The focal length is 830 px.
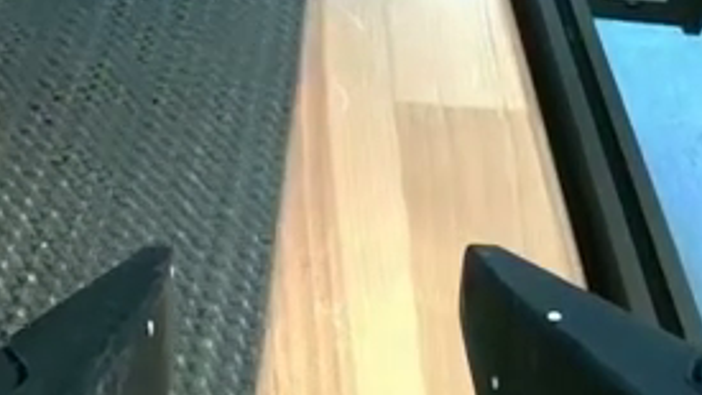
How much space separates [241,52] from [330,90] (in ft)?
0.110

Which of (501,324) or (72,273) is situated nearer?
(501,324)

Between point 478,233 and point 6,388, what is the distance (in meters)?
0.197

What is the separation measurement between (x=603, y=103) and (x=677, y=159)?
1.353 metres

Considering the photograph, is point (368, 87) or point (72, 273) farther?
point (368, 87)

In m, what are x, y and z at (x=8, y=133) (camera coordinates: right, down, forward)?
(-0.103, -0.019, 0.235)

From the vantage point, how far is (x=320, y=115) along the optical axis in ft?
0.874

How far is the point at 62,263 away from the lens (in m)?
0.213

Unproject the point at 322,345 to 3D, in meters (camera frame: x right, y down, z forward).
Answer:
(-0.008, 0.038, 0.216)

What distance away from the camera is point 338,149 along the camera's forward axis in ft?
0.851

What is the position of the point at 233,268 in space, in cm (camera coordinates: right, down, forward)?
(-3.2, 1.9, 22.4)

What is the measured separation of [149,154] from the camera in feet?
0.796

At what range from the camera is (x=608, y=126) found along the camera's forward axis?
0.287 m

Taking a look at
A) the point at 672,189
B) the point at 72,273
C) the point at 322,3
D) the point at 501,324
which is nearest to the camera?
the point at 501,324

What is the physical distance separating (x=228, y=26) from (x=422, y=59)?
6.9 centimetres

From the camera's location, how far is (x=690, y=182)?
1.523 metres

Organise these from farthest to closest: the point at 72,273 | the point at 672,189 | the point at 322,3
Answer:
the point at 672,189 → the point at 322,3 → the point at 72,273

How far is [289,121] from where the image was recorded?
0.263m

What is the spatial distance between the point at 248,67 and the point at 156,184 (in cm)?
6.0

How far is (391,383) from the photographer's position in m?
0.215

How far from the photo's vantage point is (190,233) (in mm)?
228

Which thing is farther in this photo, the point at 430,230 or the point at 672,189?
the point at 672,189

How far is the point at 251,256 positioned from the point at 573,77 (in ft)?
0.450
